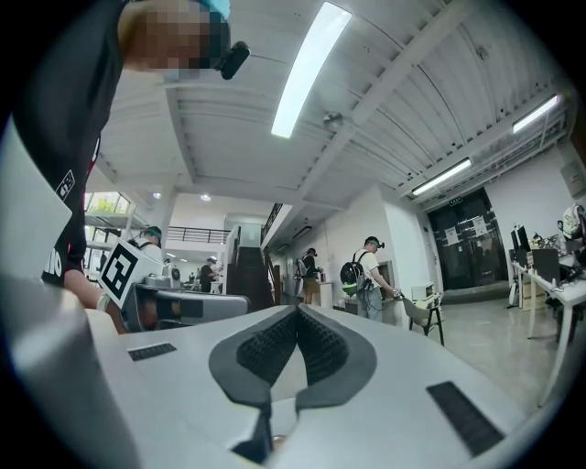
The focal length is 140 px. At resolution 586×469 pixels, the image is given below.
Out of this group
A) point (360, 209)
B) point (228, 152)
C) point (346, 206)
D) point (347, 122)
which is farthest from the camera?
point (346, 206)

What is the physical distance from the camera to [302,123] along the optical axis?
1558mm

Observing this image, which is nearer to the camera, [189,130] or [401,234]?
[189,130]

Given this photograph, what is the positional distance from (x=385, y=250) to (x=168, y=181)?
4.344 meters

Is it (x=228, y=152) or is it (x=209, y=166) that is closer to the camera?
(x=228, y=152)

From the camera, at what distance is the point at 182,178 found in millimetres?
2200

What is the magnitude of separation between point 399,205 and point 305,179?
2264 millimetres

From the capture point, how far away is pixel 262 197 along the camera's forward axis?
280.0 centimetres

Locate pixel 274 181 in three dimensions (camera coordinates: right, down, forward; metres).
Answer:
(-0.419, -1.138, 2.725)

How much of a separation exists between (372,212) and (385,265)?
1147mm

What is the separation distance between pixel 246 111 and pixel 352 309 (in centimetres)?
357.2

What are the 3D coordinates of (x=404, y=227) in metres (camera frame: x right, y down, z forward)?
(2.332, -0.207, 2.519)

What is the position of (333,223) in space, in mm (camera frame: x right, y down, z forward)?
(1136, -414, 3951)

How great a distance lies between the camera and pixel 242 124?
4.937ft

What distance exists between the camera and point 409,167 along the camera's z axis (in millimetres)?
2170

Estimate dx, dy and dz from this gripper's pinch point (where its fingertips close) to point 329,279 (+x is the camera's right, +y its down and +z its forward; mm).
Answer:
(1002, 1174, 3757)

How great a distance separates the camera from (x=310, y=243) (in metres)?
5.104

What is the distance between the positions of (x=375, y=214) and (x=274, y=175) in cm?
217.7

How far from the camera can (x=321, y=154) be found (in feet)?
6.796

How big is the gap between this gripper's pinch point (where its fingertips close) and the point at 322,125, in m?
2.200

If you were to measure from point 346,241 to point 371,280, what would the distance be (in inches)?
68.40

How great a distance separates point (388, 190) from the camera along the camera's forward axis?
2.739 m

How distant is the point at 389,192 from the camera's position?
107.65 inches

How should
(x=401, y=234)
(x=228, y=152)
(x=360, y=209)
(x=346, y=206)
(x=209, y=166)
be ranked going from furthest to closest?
(x=346, y=206)
(x=360, y=209)
(x=401, y=234)
(x=209, y=166)
(x=228, y=152)

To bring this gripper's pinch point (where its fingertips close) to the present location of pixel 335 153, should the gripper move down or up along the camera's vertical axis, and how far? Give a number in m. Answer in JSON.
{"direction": "up", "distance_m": 1.284}

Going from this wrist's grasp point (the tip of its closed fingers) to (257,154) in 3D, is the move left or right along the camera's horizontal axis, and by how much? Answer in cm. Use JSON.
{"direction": "left", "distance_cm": 59.4}

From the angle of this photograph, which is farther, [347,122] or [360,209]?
[360,209]
